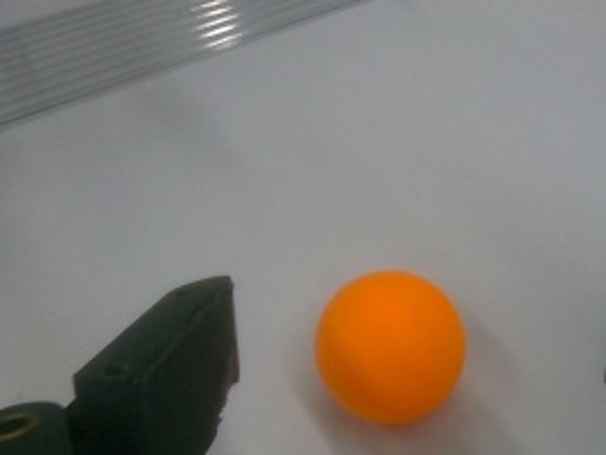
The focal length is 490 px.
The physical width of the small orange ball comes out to 3.8 centimetres.
